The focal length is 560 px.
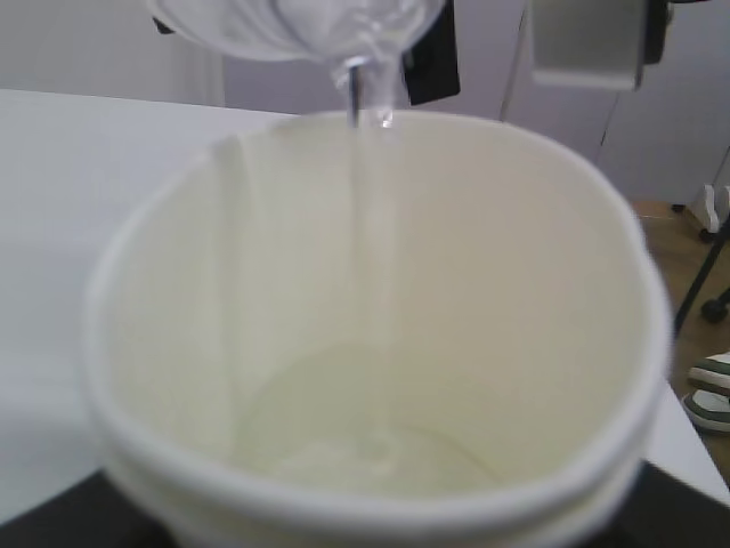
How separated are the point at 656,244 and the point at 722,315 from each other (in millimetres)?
372

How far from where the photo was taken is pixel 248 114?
45.2cm

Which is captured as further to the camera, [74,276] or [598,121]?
[598,121]

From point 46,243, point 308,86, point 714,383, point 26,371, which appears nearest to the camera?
point 26,371

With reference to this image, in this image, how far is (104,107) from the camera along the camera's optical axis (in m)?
0.44

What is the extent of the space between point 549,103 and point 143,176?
1.55 m

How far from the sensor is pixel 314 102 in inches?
61.30

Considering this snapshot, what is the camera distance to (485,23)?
1.55 m

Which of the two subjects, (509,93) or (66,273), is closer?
(66,273)

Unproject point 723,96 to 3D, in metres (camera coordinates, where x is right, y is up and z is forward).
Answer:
(1.040, 0.460, 1.642)

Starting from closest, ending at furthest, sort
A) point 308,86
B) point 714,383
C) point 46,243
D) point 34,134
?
1. point 46,243
2. point 34,134
3. point 714,383
4. point 308,86

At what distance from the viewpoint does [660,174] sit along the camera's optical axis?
178.8 centimetres

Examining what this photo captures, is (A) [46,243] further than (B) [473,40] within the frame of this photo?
No

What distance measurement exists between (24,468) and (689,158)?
1965 millimetres

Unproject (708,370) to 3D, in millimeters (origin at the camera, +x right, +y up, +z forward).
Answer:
(658, -220, 1084)

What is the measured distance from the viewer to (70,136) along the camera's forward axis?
1.261 ft

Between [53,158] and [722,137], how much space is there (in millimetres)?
1885

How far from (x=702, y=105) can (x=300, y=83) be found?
1172 mm

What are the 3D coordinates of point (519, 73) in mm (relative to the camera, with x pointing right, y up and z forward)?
(447, 525, 1633)

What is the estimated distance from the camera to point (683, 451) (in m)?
0.20

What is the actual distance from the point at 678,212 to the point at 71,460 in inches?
81.43

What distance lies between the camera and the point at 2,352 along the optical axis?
21.2cm

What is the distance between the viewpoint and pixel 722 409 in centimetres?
107.1
